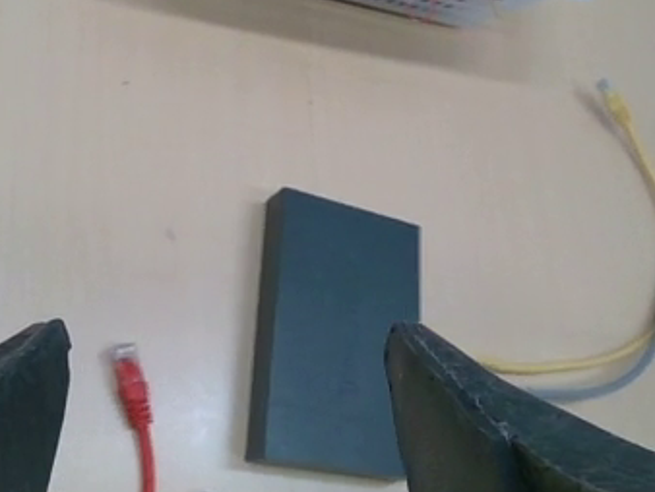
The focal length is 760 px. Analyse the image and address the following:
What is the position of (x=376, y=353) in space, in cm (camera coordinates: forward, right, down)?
(44.1, 2.8, 6.2)

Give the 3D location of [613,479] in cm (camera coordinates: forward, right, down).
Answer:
(7.4, 2.7, 2.2)

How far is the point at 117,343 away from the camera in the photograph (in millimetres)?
390

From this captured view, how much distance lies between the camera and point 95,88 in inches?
16.90

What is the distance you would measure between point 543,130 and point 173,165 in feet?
1.040

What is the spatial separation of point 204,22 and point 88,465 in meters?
0.281

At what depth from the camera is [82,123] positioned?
41.8 cm

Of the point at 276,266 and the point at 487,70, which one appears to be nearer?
the point at 276,266

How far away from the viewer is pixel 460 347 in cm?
50.6

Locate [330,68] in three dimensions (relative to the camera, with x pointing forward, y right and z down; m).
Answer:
(0.523, 0.001, -0.122)

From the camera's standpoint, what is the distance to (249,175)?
0.463 meters

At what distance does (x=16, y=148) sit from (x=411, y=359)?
32.8 centimetres

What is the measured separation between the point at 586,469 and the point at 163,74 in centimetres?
41.7

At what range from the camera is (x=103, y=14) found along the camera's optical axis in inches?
17.56

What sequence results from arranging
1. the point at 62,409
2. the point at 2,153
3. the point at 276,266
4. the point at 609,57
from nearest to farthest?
the point at 62,409
the point at 2,153
the point at 276,266
the point at 609,57

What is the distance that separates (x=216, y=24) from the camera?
1.595 ft

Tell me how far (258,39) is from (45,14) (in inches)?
5.45

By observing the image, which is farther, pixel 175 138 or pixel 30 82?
pixel 175 138

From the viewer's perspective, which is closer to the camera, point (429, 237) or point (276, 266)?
point (276, 266)

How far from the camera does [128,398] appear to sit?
1.232 ft

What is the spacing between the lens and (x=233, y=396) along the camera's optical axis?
1.360 ft

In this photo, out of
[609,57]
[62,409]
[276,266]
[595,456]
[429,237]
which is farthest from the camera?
[609,57]

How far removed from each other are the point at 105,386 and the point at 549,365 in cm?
31.0
